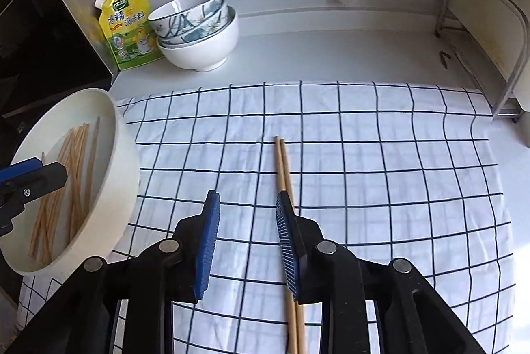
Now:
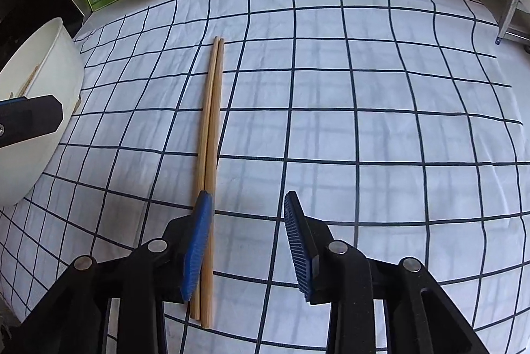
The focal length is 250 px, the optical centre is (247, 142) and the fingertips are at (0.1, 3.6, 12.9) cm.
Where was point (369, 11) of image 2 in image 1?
[397, 115]
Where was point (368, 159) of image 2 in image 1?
[397, 239]
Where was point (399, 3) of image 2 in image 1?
[420, 107]
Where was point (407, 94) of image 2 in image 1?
[423, 188]
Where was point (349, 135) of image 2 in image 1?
[385, 224]
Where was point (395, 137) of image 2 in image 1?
[414, 222]
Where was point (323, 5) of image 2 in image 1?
[362, 110]
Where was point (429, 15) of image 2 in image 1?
[441, 115]
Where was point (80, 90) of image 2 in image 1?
[138, 168]
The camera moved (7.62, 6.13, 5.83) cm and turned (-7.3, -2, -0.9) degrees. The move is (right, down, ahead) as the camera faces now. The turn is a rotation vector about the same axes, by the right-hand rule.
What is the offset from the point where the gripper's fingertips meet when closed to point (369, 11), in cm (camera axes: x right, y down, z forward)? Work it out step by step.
Same point in image 1: (397, 115)
Lens distortion: too large to triangulate
Depth ≈ 19.4 cm
Right of the camera ≈ 11.7 cm
Down from the camera ≈ -12.5 cm
From the fingertips = (right, down, depth) - fingertips = (11.7, -12.5, 19.4) - (0.1, 3.6, 12.9) = (11.6, -16.1, 6.5) cm
Between the fingers? no
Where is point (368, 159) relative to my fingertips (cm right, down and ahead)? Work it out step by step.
Same point in image 1: (397, 239)
Lens distortion: too large to triangulate
Depth ≈ 14.7 cm
Right of the camera ≈ 7.8 cm
Down from the camera ≈ 1.1 cm
From the fingertips = (right, down, depth) - fingertips = (7.8, 1.1, 14.7) - (0.1, 3.6, 12.9) = (7.7, -2.5, 1.8) cm
Between the fingers? no
